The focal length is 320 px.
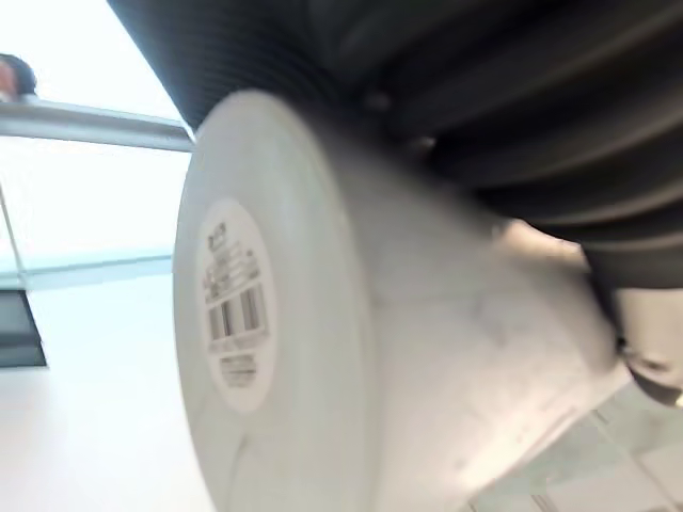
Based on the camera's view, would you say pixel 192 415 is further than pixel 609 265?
Yes

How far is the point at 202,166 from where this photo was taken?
7.7cm

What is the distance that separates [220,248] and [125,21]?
5.0cm

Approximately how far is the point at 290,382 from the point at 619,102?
2.63 inches

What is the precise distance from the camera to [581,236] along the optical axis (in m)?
0.063

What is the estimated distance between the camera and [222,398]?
7.7cm

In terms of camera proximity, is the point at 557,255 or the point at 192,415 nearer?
the point at 557,255

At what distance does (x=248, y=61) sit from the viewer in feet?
0.218

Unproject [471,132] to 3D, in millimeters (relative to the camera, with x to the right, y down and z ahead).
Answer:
(21, -23, 57)

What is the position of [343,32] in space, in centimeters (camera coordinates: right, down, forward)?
(-0.2, -3.8, 5.4)

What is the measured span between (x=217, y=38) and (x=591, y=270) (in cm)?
9.4

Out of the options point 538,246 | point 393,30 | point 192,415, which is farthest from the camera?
point 192,415

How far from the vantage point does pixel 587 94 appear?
48 millimetres

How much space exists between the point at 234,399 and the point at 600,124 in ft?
0.277

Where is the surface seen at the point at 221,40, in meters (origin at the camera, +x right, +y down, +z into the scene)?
(-0.027, -0.045, 0.066)

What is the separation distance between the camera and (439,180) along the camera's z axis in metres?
0.063

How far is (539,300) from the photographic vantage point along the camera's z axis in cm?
6.6

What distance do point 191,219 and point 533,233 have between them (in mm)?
82

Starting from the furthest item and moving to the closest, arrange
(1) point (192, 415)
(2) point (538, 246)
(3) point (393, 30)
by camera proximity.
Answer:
(1) point (192, 415) > (2) point (538, 246) > (3) point (393, 30)

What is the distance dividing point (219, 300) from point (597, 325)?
85 millimetres

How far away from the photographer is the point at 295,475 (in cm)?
6.0

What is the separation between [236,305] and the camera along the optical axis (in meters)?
0.070
